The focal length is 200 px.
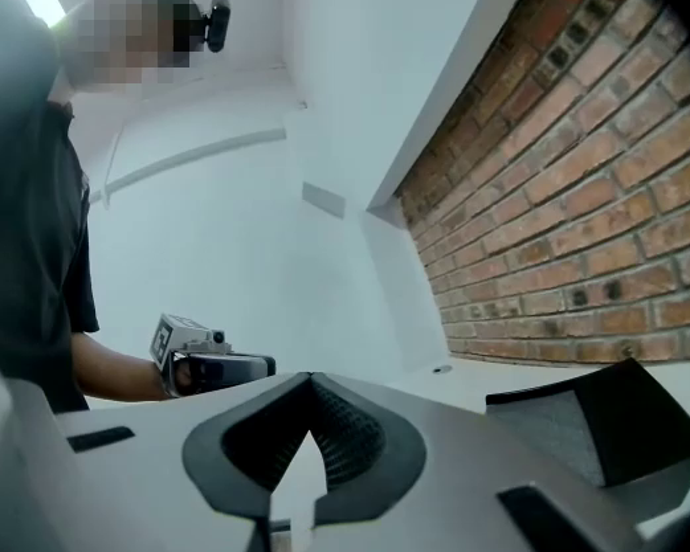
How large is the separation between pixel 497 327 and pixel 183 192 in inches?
60.42

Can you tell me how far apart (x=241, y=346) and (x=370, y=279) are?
0.62 meters

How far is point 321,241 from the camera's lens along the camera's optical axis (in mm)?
957

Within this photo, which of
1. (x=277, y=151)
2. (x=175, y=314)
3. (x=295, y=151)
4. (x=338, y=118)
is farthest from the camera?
(x=277, y=151)

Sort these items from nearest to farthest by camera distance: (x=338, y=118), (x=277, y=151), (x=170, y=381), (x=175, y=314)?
(x=170, y=381) → (x=175, y=314) → (x=338, y=118) → (x=277, y=151)

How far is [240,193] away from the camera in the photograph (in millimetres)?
935

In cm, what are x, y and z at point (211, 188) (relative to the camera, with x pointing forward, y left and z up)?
(90.5, 72.8, 49.7)

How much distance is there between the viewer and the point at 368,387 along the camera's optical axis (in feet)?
0.30

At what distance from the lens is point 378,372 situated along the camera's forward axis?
832mm

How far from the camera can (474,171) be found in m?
0.48

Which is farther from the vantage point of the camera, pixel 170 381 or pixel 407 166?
pixel 407 166

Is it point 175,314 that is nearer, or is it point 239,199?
point 175,314

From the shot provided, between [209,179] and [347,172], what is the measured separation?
781 mm

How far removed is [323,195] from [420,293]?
0.61 meters

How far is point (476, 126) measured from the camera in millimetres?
418

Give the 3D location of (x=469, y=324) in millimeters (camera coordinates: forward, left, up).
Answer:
(636, -432, -165)

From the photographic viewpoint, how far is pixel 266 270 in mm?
862

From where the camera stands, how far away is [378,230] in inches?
33.36

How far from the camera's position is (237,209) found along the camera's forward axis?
2.981 feet

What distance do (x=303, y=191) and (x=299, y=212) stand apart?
0.11 m

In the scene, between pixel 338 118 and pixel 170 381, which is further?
pixel 338 118

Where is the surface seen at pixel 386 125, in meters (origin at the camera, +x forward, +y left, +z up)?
(0.541, -0.141, 0.468)

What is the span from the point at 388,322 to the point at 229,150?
4.342ft
